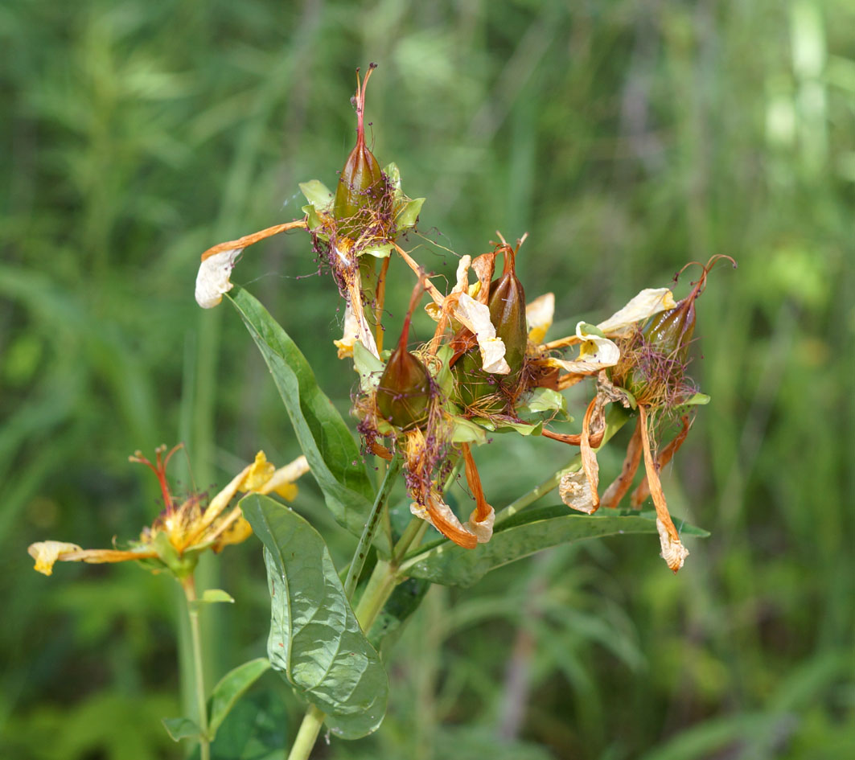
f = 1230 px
Can you measure the curled petal near (80, 555) to the leaf near (523, 544)? Answer: The leaf near (523, 544) lies at a distance from the curled petal near (80, 555) of about 7.6 centimetres.
How about the brown seed capsule near (362, 181), does it exceed 2 centimetres across? Reply YES or NO. Answer: NO
The brown seed capsule near (362, 181) vs the leaf near (523, 544): which is larger in real life? Answer: By real-world size, the winner out of the leaf near (523, 544) and the brown seed capsule near (362, 181) is the leaf.
How far does the leaf near (523, 544) lie from the point of view of this shot? Answer: In this image, the depth of the leaf near (523, 544) is roughly 20.1 centimetres.
Find the distance between the curled petal near (80, 555) and the camera. Answer: The distance from the camera to the curled petal near (80, 555) is 21.0 centimetres.
